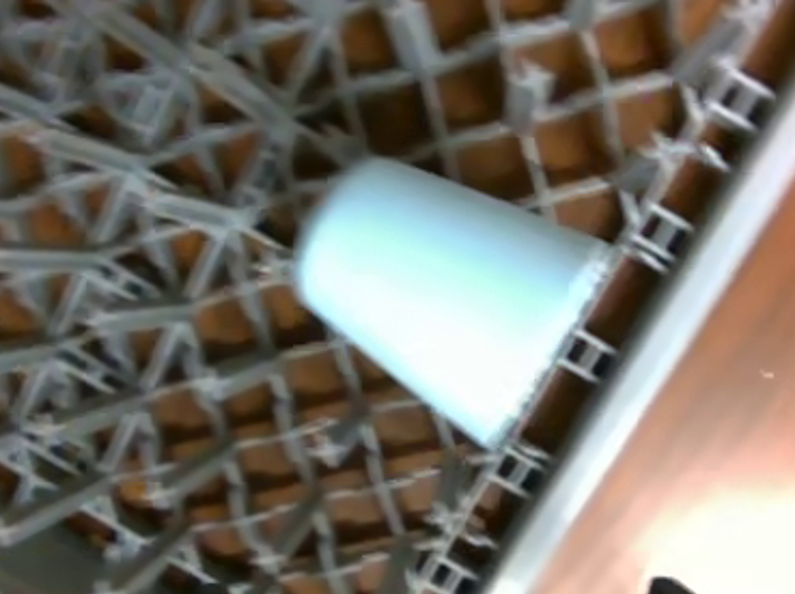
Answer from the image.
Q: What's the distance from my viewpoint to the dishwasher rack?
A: 376 mm
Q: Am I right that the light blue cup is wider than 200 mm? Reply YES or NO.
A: NO
